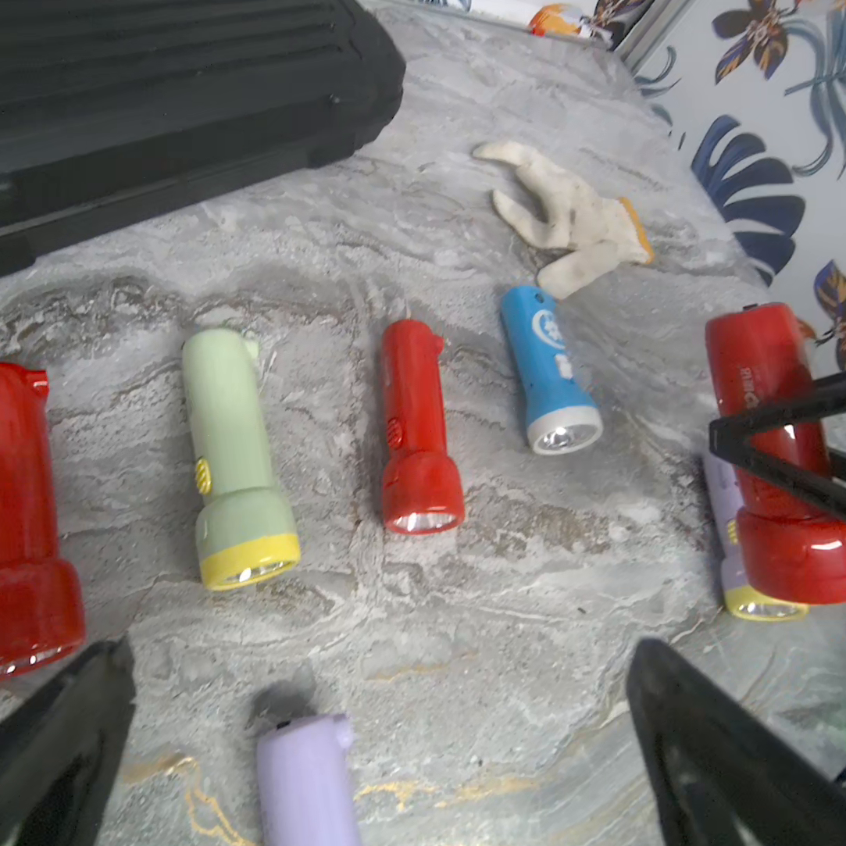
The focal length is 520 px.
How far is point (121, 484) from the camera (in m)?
0.261
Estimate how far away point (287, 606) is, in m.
0.265
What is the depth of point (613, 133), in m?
0.616
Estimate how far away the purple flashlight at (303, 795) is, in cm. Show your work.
Real span ≈ 3.8 cm
Opposite edges: (259, 799), (354, 791)
Apparent span = √((354 - 259)² + (799 - 791)²) = 95 px
Depth = focal length × real span / apparent span = 520 × 3.8 / 95 = 20.8 cm
